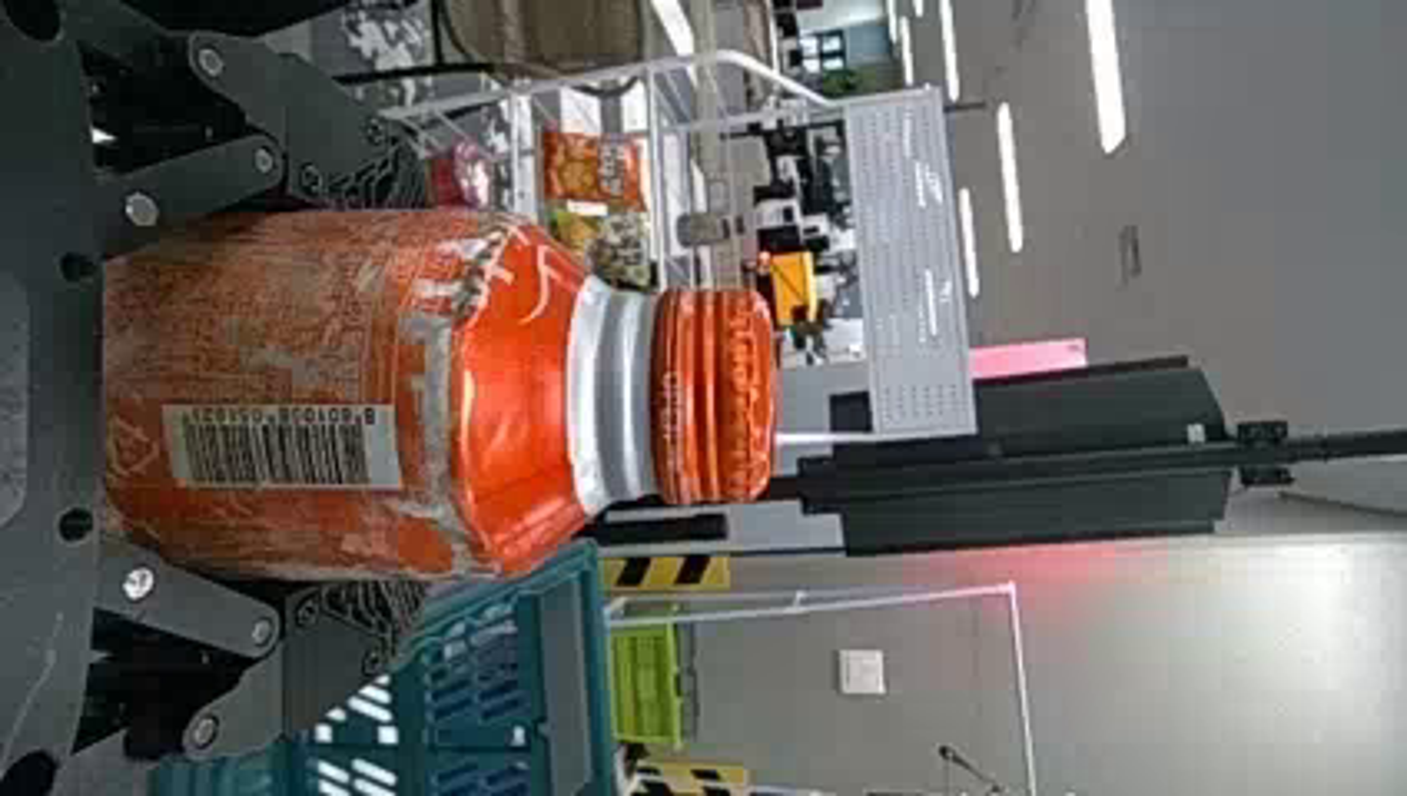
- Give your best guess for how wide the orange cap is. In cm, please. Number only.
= 2.2
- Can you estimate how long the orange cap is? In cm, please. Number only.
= 3.7
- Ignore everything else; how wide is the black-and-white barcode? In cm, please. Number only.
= 1.3
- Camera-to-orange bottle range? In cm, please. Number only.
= 10.9
